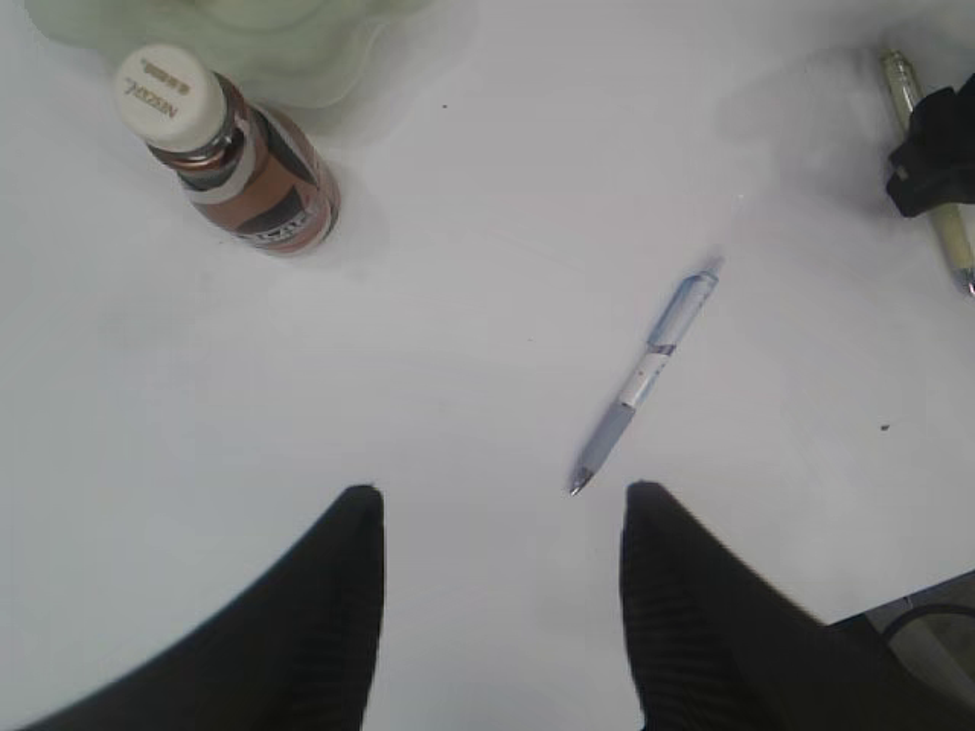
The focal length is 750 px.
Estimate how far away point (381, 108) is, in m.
0.410
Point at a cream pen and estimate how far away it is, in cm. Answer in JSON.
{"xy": [902, 86], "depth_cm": 41.4}
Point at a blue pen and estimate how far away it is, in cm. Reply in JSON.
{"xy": [648, 376], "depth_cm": 39.6}
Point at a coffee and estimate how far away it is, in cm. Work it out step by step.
Position in the image: (256, 171)
Opposite edges: (184, 190), (266, 108)
Apparent size = √((266 - 184)² + (190 - 108)²) = 116 px
Actual size ≈ 4.6 cm
Depth = focal length · actual size / apparent size = 750 · 4.6 / 116 = 29.7 cm
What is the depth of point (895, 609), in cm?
41.8
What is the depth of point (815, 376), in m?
0.406
